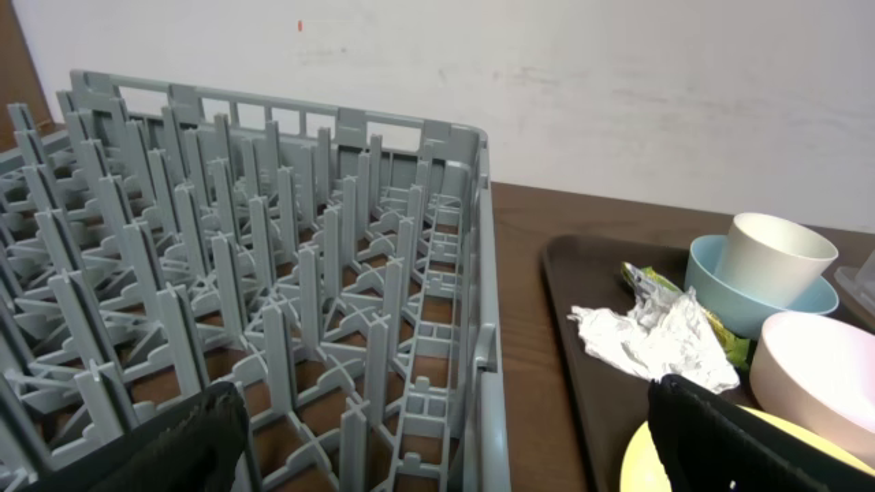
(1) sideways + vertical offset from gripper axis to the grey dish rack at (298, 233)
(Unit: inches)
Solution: The gripper should go 5.0 in left and 3.6 in down.
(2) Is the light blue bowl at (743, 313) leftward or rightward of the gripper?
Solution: From what I can see, right.
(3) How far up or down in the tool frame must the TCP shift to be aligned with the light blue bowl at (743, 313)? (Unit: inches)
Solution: It's 5.5 in down in the gripper's frame.
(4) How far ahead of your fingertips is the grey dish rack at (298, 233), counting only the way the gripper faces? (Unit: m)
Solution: About 0.292 m along the axis.
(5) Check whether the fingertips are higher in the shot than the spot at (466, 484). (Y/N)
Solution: Y.
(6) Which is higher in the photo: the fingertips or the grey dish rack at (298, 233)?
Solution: The grey dish rack at (298, 233) is higher in the photo.
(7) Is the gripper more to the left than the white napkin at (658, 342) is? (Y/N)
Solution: Y
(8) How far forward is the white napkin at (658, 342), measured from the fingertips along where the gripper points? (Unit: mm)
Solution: 199 mm.
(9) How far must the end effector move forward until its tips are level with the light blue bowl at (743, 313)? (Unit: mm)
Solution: I'd say 233 mm.
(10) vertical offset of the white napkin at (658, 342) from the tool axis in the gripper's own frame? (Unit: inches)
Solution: The up/down offset of the white napkin at (658, 342) from the tool axis, in the gripper's frame, is 5.5 in down.
